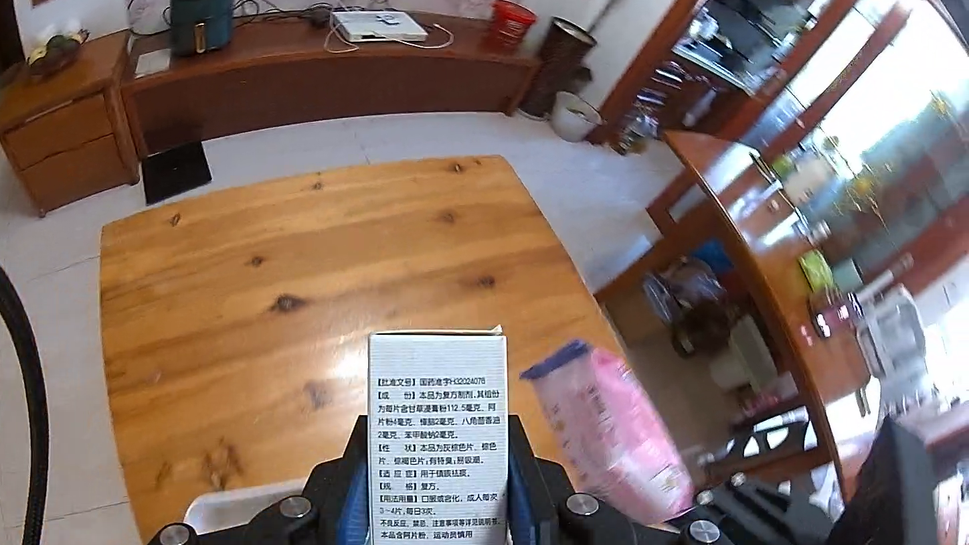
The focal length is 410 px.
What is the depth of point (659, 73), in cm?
154.8
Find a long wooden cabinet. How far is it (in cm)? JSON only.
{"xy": [327, 84], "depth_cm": 124.1}
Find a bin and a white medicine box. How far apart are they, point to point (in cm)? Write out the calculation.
Bin: at (220, 512), depth ~ 28.1 cm
White medicine box: at (437, 445), depth ~ 9.1 cm
Difference across the image ~ 22.1 cm
Depth difference = 28.1 - 9.1 = 19.0 cm
Distance = sqrt(difference across the image**2 + depth difference**2) = sqrt(22.1**2 + 19.0**2) = 29.1 cm
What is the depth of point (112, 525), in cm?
68.3
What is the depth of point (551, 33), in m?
1.431
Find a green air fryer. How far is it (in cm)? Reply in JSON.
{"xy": [201, 10], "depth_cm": 78.7}
